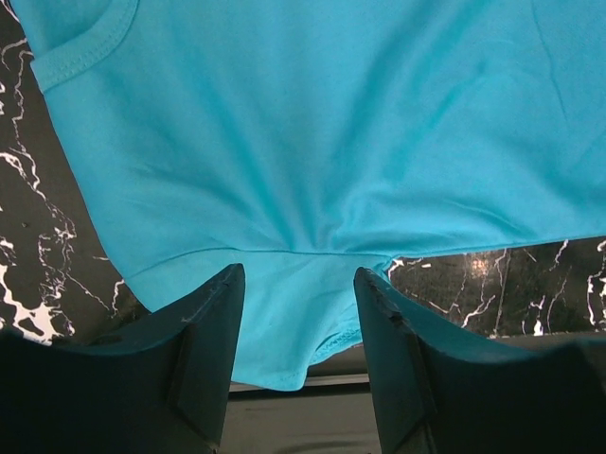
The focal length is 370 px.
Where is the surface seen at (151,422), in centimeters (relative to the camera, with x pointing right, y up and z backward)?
(-2.7, -3.4, -6.5)

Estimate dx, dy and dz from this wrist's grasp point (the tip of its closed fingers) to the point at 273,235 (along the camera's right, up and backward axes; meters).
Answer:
(-0.019, 0.016, -0.093)

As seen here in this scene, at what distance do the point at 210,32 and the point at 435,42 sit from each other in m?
0.125

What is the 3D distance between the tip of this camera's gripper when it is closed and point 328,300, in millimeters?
114

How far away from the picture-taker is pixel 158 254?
24.1 cm

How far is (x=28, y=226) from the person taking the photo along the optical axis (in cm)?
23.3

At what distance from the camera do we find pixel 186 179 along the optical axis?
22.4 cm

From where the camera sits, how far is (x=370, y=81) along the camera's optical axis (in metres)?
0.212

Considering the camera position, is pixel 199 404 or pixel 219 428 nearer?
pixel 199 404

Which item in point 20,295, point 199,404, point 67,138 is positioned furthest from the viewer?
point 20,295

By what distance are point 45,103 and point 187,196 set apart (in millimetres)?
94

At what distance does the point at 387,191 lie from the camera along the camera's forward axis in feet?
0.770

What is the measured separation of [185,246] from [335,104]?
0.428ft

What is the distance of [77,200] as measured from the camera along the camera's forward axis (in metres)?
0.229

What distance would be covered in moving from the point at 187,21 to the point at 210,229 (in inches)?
4.72

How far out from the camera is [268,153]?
0.735 feet

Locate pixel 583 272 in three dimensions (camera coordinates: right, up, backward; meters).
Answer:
(0.202, -0.031, -0.264)

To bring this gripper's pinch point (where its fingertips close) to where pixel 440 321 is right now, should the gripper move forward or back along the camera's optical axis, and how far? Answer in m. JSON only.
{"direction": "back", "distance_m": 0.057}

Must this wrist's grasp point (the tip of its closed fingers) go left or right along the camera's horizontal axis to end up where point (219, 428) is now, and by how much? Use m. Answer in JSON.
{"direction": "left", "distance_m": 0.024}

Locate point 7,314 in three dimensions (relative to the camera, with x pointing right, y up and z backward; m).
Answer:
(-0.205, -0.058, -0.252)

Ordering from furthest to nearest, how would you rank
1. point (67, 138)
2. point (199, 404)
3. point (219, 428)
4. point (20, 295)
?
point (20, 295), point (67, 138), point (219, 428), point (199, 404)

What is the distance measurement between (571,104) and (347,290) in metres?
0.181

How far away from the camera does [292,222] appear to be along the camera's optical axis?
0.239 m

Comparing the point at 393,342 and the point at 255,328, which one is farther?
the point at 255,328

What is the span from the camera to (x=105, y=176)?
21.5 centimetres

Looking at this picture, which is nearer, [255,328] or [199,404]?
[199,404]

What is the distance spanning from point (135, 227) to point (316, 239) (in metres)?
0.115
